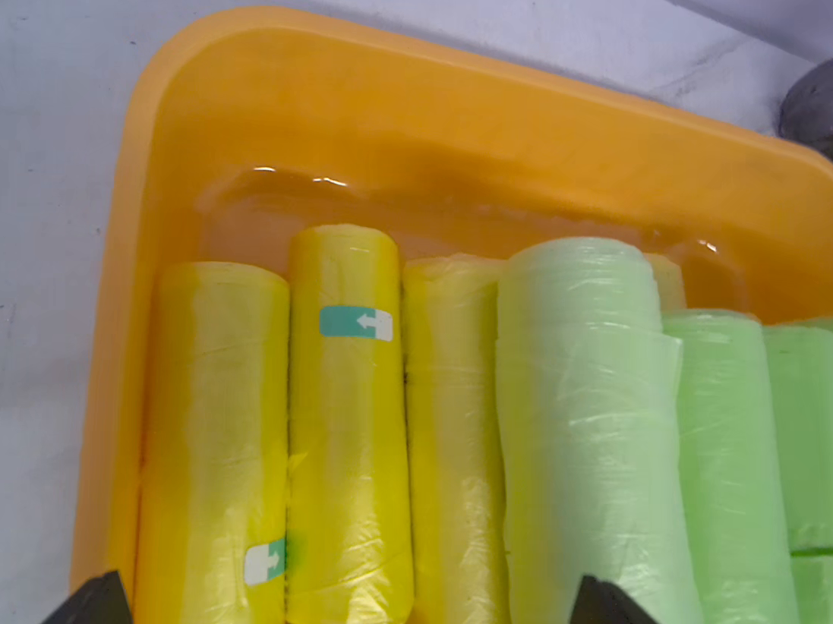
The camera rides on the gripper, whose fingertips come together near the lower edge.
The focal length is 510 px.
- How far forward is the big green roll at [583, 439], measured from the fingertips along where the gripper points? Answer in a sentence.
- To be level with the big green roll, the gripper must still advance 5.2 cm.
- How far in front of the tool tip does the storage box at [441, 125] sit along the gripper's axis, ignoring sideways offset? Answer in a sentence.
- For the fingertips to be even with the storage box, the arm must advance 16.2 cm.
- In order to align with the storage box, should the arm translate left or right? Answer in a sentence.
- In this image, the storage box sits on the gripper's right.
- Compute the up-down displacement of the storage box from the gripper's pointing axis in the tool frame. Answer in a sentence.
- Aligning the fingers with the storage box, as seen in the wrist camera, takes a vertical move of 6.0 cm up.
- Is my end effector aligned on the big green roll inside 3 cm?
- no
